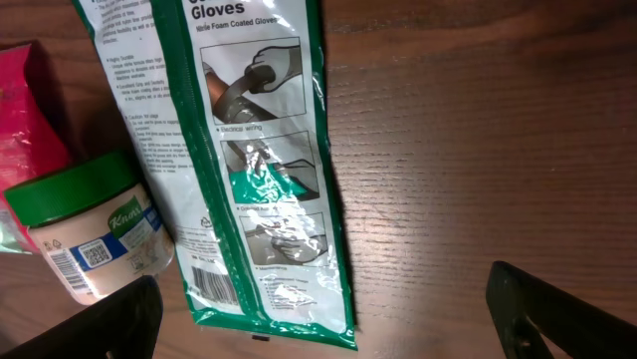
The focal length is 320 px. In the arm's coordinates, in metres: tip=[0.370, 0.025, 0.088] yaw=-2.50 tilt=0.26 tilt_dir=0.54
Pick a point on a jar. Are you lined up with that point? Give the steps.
Jar: pixel (85, 209)
Going straight down, the gripper lands at: (361, 172)
Offset right in the picture ≈ -0.149 m
Offset up in the picture ≈ -0.019 m
Picture right, in the arm's axes = (cos(yaw), sin(yaw)) = (cos(-2.50), sin(-2.50)) = (-0.801, -0.598)
Picture up, in the arm's axes = (-sin(yaw), cos(yaw)) = (0.598, -0.801)
Move = offset right × picture right + offset up × picture up = -0.149 × (-0.801, -0.598) + (-0.019) × (0.598, -0.801) = (0.108, 0.104) m
New position = tip + move = (0.370, 0.025) + (0.108, 0.104) = (0.478, 0.129) m
Distance to move = √(0.108² + 0.104²) = 0.150 m
Lined up (within 0.02 m)? 0.150 ≥ 0.02, so no
